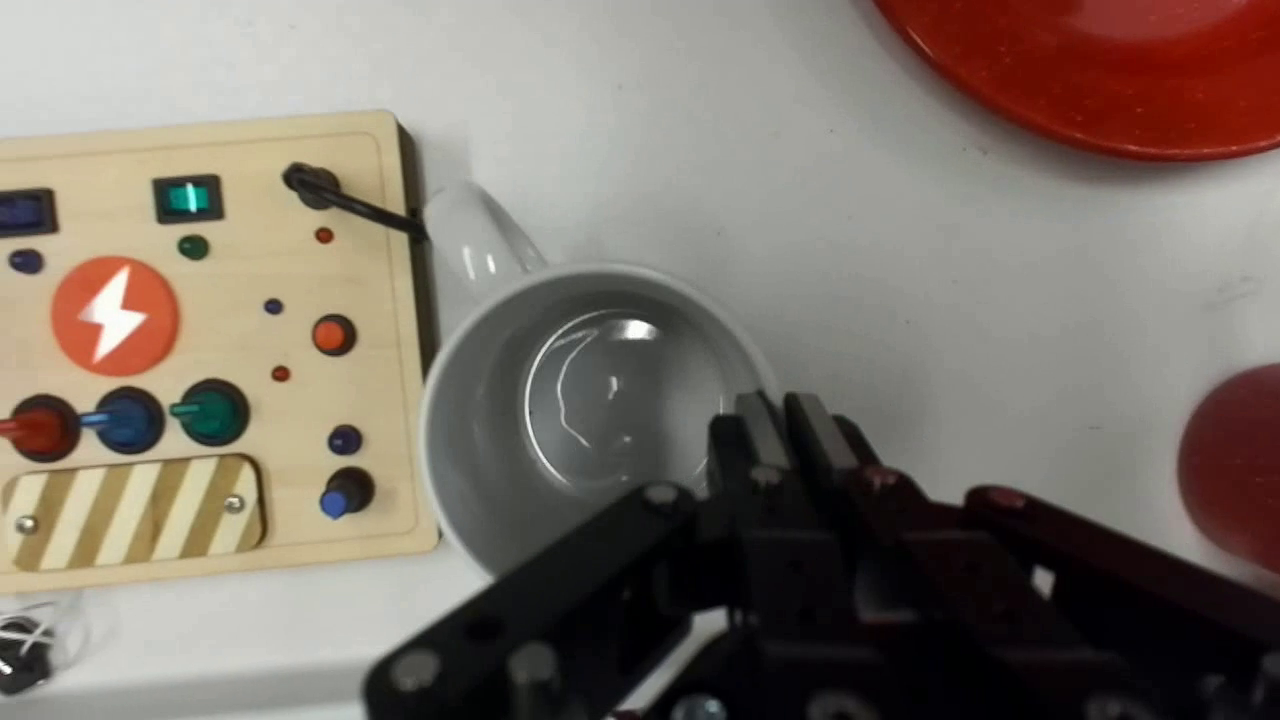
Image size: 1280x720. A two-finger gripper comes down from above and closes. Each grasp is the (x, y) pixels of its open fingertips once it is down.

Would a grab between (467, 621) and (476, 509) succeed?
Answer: No

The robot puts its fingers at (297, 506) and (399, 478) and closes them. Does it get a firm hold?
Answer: Yes

